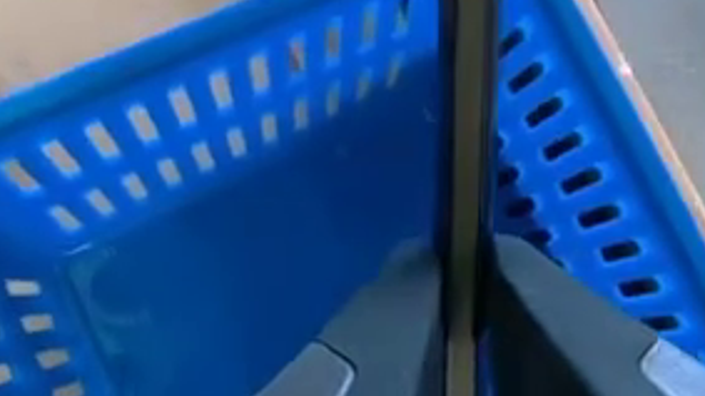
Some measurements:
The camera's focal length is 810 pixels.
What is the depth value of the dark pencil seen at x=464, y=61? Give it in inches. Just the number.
3.4
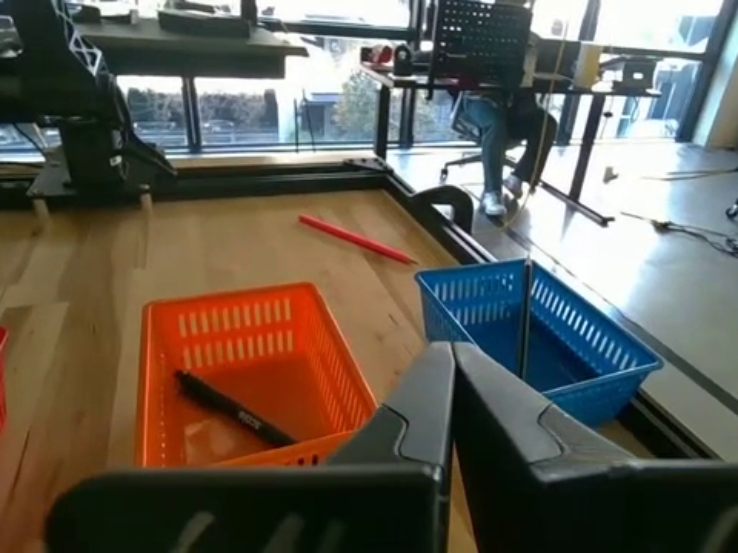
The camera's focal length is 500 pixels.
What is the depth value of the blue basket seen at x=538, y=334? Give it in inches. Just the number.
15.9
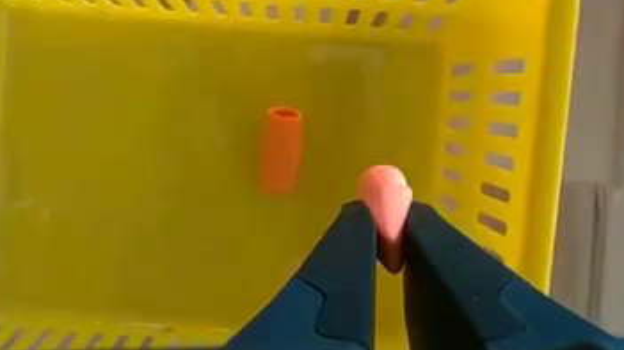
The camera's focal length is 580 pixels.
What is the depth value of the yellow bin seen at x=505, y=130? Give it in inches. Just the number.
4.8
